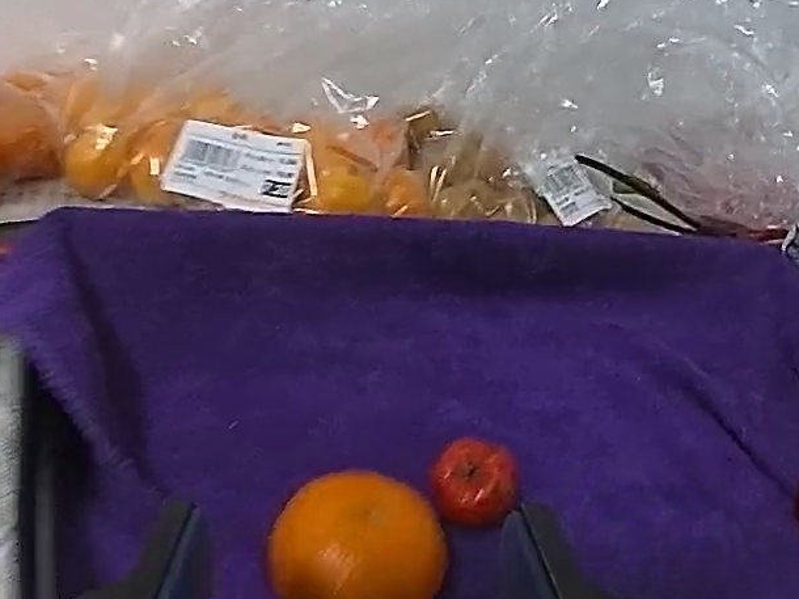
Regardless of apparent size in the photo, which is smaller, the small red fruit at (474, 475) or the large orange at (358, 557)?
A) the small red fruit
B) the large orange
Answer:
A
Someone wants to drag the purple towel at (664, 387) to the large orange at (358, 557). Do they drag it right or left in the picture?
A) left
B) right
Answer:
A
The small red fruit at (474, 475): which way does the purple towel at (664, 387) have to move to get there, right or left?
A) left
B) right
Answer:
A
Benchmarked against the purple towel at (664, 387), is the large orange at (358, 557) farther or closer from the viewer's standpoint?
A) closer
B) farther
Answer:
A
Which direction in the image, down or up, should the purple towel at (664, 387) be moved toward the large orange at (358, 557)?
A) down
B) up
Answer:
A
